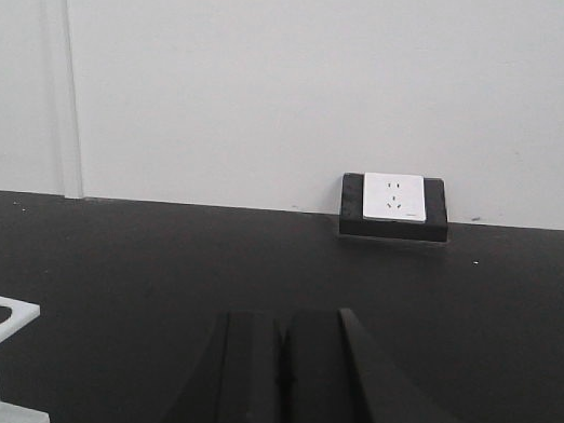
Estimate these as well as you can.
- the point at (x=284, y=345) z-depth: 10.2 centimetres
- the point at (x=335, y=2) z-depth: 74.3 centimetres
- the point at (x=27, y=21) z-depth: 79.9 centimetres
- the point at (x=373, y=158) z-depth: 80.2 centimetres
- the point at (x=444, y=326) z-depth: 52.0 centimetres
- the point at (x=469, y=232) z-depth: 77.8 centimetres
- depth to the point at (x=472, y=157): 78.4 centimetres
